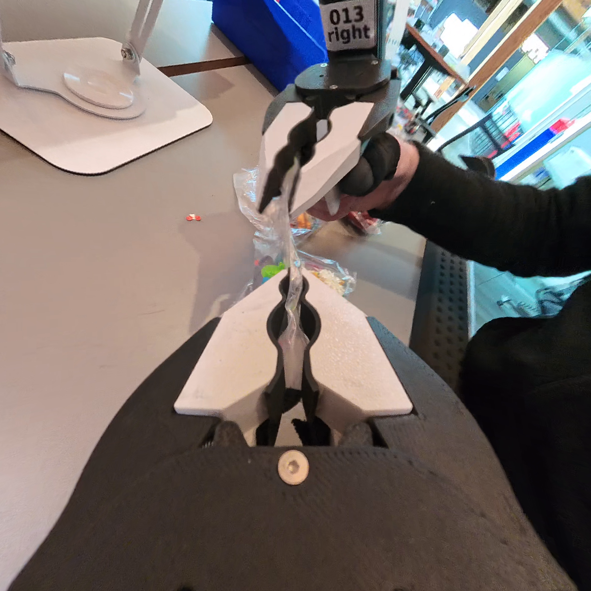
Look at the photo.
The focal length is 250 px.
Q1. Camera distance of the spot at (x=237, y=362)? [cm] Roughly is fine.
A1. 8

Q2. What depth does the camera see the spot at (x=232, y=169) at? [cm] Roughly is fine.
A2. 33

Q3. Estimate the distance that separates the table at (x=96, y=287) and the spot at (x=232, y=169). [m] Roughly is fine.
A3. 0.23

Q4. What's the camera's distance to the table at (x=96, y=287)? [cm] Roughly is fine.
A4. 20

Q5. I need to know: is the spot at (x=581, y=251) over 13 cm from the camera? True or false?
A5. True

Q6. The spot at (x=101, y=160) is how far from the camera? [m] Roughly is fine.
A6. 0.25

